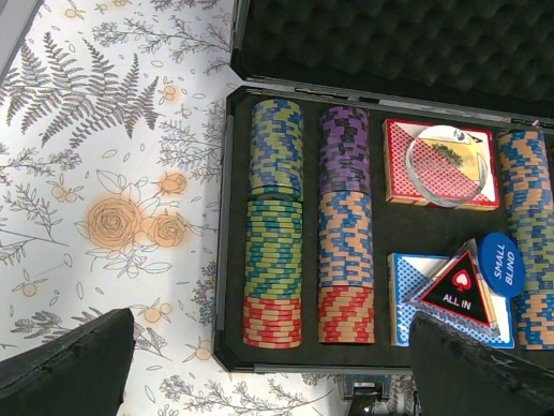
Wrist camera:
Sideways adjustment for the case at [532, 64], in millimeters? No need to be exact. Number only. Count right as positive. 203
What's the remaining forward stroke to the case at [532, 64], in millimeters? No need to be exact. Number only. 266
